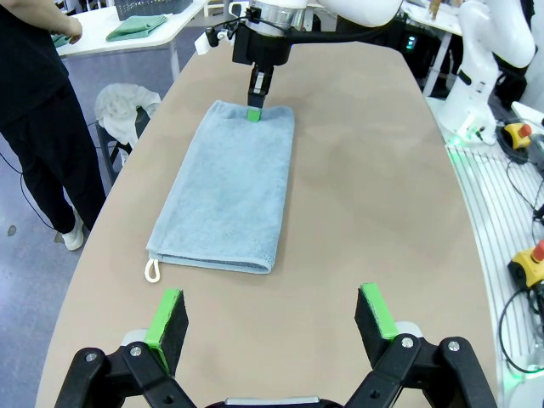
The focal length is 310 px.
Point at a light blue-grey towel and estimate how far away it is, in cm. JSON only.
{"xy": [222, 214], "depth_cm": 43.8}
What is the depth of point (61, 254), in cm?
134.3
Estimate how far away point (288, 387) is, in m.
0.304
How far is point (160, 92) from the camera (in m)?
2.177
